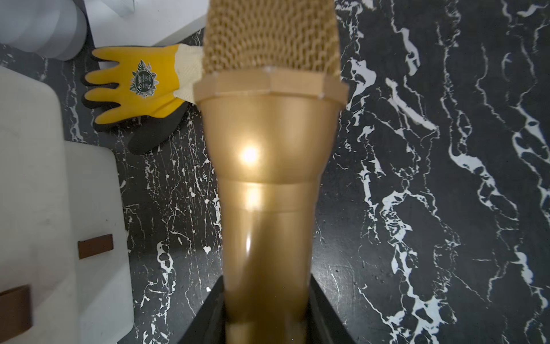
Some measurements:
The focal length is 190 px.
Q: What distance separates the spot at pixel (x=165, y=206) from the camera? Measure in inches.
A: 11.1
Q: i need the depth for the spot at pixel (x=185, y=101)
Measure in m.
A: 0.265
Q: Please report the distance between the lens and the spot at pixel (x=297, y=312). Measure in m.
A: 0.071
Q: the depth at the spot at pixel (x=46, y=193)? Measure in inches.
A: 5.0
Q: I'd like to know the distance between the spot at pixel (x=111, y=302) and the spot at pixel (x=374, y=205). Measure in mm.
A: 359
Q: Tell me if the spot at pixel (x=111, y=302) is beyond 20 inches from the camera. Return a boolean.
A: False
